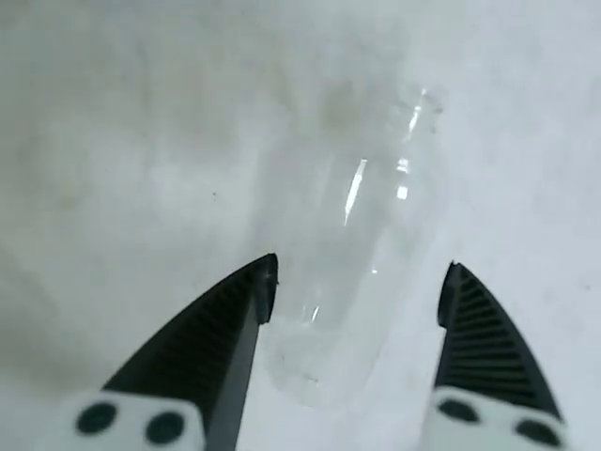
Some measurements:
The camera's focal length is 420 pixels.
- does point [289, 197] exceed 30 centimeters in distance from the camera
True or false?
= False.
- How far is point [457, 406] from where the picture was taken? Use cm.
= 7.7
- Say the depth of point [86, 64]. Use cm.
= 14.7
- Say whether point [571, 414] is located less than 30 centimeters from the camera that shot this. True or false?
= True.
- Need to know how much deeper point [6, 422] is than point [408, 145]. Use cm.
= 7.7
- What distance is point [86, 20] from the camera at? Use cm.
= 14.1
- How far from point [6, 422] is point [86, 64]? Use cm.
= 20.3
